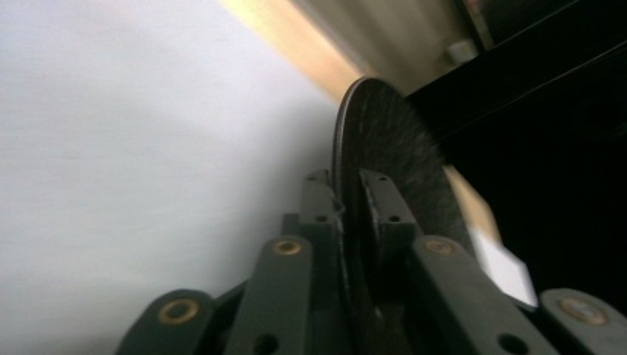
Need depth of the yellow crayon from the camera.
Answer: I can't see the yellow crayon here.
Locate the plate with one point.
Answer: (395, 148)
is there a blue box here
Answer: no
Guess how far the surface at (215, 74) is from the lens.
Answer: 11.7 cm
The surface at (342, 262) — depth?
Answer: 7.9 cm
